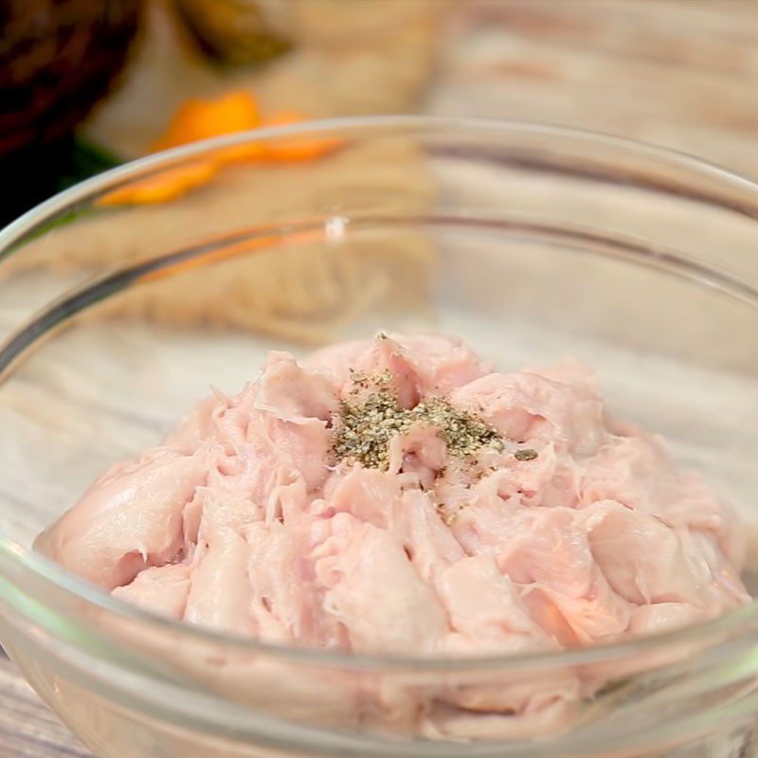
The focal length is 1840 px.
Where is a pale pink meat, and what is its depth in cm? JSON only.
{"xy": [412, 522], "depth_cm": 35.0}
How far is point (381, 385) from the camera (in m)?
0.381
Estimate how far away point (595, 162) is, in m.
0.446
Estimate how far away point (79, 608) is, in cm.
31.6
